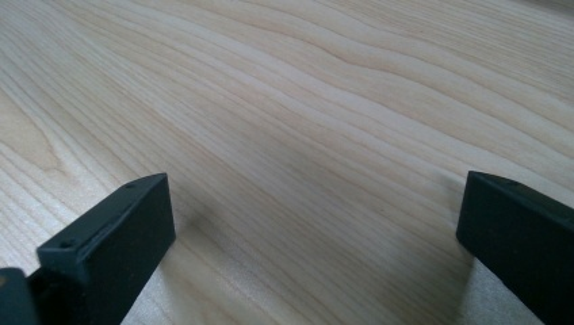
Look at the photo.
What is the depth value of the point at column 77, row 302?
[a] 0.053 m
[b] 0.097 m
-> [a]
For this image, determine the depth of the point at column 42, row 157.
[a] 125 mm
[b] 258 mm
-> [a]
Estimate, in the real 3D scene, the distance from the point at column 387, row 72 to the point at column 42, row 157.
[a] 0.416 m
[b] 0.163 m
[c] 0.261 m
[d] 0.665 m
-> [b]
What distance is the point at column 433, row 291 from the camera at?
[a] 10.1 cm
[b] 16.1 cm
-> [a]
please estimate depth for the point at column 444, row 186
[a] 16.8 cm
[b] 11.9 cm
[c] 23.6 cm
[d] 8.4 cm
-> [b]
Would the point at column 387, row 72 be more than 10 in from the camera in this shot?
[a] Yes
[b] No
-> [b]
